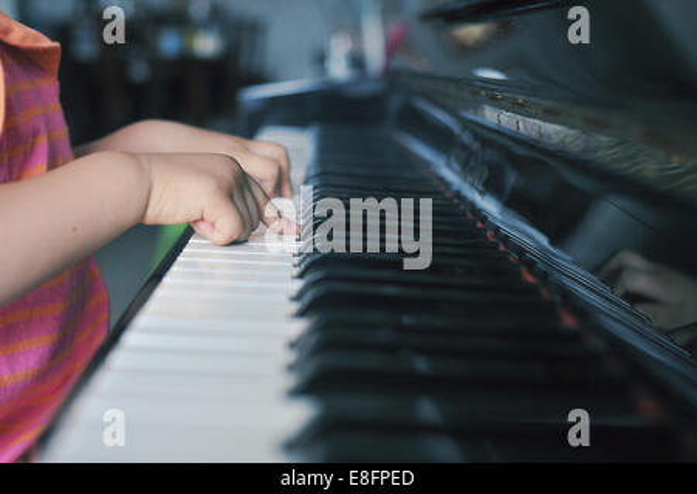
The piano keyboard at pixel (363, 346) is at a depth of 26.1 centimeters.
